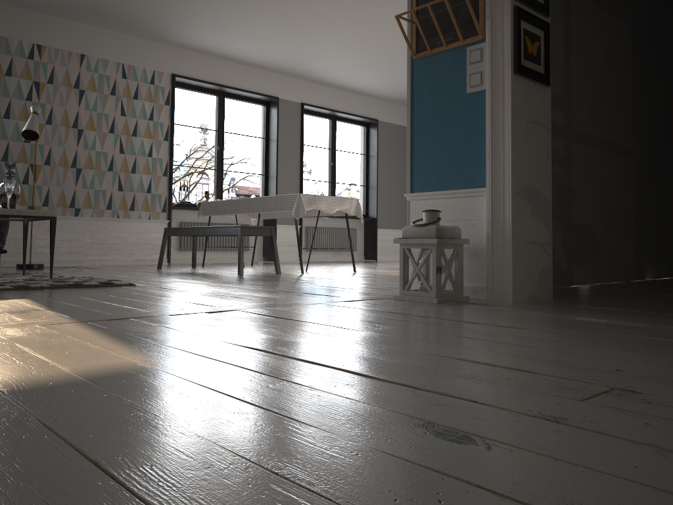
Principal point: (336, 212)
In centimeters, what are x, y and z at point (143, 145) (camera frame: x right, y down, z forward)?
(-257, -89, 774)

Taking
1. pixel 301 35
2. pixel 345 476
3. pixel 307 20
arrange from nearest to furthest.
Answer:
pixel 345 476, pixel 307 20, pixel 301 35

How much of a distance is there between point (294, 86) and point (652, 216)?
19.2 ft

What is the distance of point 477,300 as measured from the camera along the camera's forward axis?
3069 millimetres

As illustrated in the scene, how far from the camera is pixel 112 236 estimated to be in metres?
7.41

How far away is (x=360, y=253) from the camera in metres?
10.8

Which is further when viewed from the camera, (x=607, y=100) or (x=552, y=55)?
(x=607, y=100)

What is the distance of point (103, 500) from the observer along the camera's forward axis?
643 millimetres

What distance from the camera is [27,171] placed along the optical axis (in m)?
6.78

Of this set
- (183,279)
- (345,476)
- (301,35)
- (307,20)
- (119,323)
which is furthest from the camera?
(301,35)

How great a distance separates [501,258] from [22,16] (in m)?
6.43

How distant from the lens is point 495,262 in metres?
2.99

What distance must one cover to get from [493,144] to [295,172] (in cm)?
663

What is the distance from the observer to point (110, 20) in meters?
7.11

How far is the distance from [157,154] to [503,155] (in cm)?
590

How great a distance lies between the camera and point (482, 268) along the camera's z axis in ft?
10.1

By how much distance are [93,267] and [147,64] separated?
2966 mm

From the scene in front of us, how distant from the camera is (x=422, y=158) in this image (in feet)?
11.2

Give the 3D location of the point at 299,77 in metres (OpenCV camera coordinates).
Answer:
(-0.60, -2.20, 9.44)

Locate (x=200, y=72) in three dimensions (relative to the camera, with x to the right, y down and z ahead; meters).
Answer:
(-1.96, -2.02, 8.35)

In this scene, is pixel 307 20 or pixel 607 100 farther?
pixel 307 20

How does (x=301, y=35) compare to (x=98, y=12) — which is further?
(x=301, y=35)

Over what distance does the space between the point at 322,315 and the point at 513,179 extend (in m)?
1.27
